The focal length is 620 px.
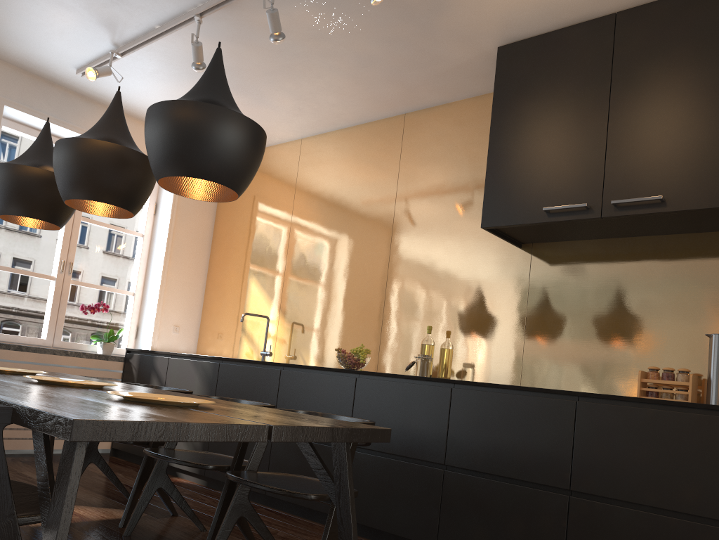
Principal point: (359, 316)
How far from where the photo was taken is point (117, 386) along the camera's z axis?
2.84 metres

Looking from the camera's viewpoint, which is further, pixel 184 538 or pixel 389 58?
pixel 389 58

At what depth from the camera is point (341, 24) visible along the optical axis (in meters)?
3.48

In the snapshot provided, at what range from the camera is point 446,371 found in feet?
13.0

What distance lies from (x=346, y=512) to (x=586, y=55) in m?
2.55

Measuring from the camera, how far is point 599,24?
3131 millimetres

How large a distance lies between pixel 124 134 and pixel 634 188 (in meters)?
2.28

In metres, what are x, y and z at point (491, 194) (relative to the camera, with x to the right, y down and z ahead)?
(0.72, -0.67, 3.38)

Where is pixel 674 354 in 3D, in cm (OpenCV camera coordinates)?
(158, 19, 311)

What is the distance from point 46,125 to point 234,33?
125 centimetres

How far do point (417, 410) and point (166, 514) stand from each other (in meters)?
1.47

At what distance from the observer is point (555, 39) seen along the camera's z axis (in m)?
3.28

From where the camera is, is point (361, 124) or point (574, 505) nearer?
point (574, 505)

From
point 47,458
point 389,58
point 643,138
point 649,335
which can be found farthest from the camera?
point 389,58

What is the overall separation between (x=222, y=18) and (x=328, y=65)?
0.71 metres

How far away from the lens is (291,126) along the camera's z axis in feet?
16.3

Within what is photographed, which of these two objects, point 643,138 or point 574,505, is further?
point 643,138

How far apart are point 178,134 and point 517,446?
1.94 metres

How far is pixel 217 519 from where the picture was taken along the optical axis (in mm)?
2573

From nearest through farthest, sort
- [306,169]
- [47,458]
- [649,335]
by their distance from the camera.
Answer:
1. [47,458]
2. [649,335]
3. [306,169]

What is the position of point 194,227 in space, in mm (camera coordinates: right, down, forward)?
(-1506, -812, 5657)

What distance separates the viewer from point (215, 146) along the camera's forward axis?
198 cm

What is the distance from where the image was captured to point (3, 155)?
1831 inches
